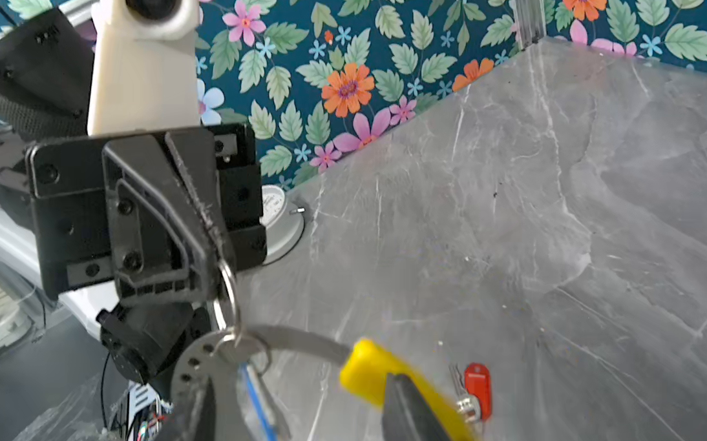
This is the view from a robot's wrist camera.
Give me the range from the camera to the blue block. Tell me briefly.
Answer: I can't find the blue block in this picture.
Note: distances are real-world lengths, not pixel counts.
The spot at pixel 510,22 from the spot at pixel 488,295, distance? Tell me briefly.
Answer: roughly 59 cm
